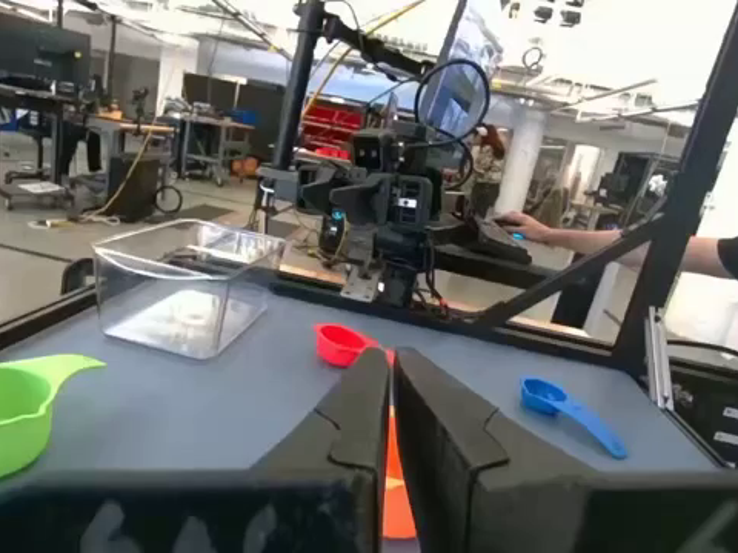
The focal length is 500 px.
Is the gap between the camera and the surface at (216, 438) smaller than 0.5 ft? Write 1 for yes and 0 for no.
0
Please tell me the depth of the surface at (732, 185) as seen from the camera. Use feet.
Roughly 12.1 ft
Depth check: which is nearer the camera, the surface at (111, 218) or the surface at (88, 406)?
The surface at (88, 406)
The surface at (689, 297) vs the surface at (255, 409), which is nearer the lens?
The surface at (255, 409)
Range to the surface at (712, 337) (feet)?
Roughly 12.2 ft
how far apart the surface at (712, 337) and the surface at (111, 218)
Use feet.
Roughly 15.6 ft
